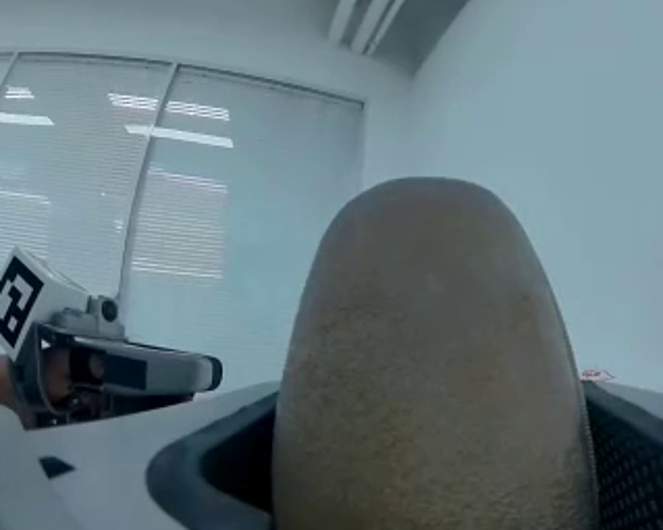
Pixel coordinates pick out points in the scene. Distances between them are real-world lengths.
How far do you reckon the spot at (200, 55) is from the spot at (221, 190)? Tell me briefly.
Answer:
~0.81 metres
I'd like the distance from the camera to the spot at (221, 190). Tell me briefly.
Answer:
I'd estimate 1.56 metres.
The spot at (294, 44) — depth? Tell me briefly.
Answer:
Estimated at 1.70 metres.
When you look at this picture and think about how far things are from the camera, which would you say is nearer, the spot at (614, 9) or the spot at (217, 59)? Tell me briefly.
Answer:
I'd say the spot at (614, 9).
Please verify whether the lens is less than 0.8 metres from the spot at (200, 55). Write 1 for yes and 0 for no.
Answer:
0
